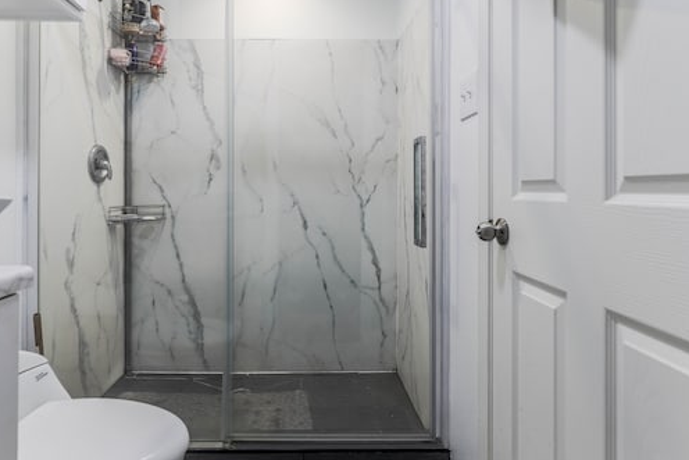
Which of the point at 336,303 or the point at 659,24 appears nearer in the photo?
the point at 659,24

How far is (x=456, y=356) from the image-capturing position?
1523mm

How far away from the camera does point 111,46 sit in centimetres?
178

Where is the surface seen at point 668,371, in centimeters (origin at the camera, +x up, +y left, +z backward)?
(-17, -38, -55)

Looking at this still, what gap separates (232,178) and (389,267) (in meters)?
0.79

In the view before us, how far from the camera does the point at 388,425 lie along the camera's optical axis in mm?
1658

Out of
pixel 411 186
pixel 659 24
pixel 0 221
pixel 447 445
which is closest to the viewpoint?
pixel 659 24

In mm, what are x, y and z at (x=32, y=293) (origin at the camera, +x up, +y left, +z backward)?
(-208, 1015, -1433)

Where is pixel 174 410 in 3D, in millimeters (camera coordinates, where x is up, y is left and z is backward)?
(-677, 640, -1680)

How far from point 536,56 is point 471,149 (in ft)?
1.81

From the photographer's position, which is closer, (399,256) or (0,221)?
(0,221)

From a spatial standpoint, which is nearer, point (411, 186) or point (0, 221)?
point (0, 221)

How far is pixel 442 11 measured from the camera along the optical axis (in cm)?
161

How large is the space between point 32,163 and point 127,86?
1.84 ft

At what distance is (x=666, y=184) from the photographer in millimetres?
544

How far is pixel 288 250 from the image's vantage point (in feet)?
6.57

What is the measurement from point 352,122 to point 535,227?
1323mm

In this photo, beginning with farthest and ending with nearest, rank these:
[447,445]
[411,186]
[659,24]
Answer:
[411,186] → [447,445] → [659,24]

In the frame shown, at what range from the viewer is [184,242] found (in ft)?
6.08

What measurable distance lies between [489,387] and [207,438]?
1046mm

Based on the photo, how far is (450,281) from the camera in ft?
5.21

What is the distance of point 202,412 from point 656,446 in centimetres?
150

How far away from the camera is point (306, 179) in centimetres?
202
